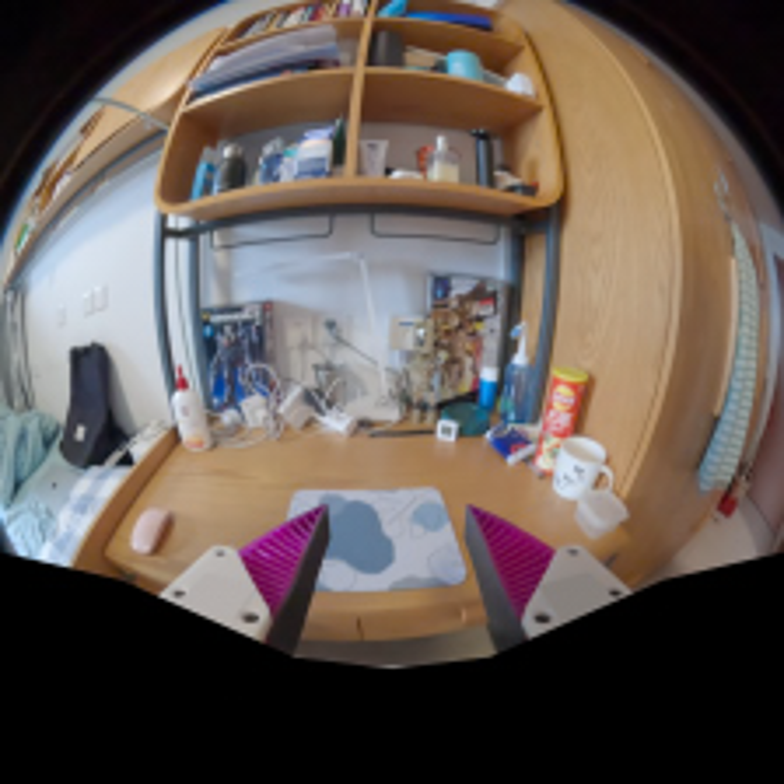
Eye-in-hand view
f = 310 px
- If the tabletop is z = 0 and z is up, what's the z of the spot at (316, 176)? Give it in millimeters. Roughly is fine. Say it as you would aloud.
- five hundred sixty-six millimetres
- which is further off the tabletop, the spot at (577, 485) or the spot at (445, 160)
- the spot at (445, 160)
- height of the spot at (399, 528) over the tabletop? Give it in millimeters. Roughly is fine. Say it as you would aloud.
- zero millimetres
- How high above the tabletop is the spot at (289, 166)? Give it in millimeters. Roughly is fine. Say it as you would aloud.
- six hundred six millimetres
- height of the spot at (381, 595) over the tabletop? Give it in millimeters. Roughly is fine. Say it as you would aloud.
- zero millimetres
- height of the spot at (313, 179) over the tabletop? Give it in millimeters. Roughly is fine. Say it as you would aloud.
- five hundred fifty-two millimetres
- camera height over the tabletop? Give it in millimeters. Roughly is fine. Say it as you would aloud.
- three hundred seventy-four millimetres
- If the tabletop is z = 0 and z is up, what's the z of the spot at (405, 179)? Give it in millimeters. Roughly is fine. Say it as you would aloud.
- five hundred forty-seven millimetres
